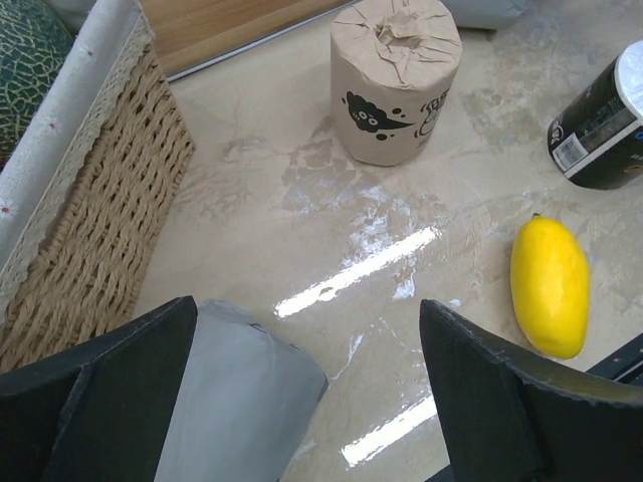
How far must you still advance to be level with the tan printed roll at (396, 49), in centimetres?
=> About 23.3 centimeters
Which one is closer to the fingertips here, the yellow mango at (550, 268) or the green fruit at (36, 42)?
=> The green fruit
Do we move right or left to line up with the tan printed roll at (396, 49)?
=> Right
